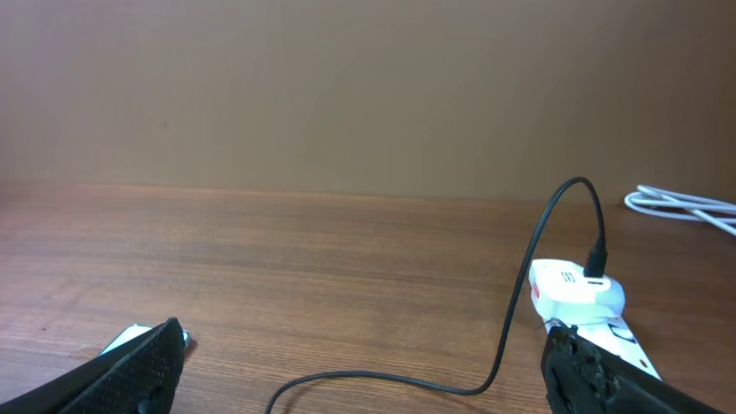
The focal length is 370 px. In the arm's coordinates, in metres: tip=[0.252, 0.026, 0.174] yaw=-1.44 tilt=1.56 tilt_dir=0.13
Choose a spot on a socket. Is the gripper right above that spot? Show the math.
Socket: at (575, 292)
Going straight down, the gripper lands: below the picture
Offset right in the picture ≈ 0.177 m
Offset up in the picture ≈ 0.186 m
Picture right, in the arm's axes = (cos(yaw), sin(yaw)) = (cos(-1.44), sin(-1.44)) = (0.130, -0.991)
Picture up, in the arm's axes = (-sin(yaw), cos(yaw)) = (0.991, 0.130)
Move = offset right × picture right + offset up × picture up = 0.177 × (0.130, -0.991) + 0.186 × (0.991, 0.130) = (0.207, -0.151) m
Target = tip + move = (0.252, 0.026) + (0.207, -0.151) = (0.459, -0.125) m
Length of the move = √(0.207² + (-0.151)²) = 0.256 m
Lined up (within 0.02 m)? 0.256 ≥ 0.02, so no
